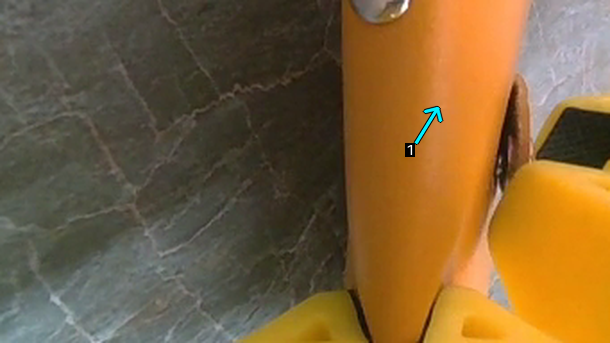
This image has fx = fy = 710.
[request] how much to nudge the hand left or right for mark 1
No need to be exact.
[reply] right by 4 millimeters
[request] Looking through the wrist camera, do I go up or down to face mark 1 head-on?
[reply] up
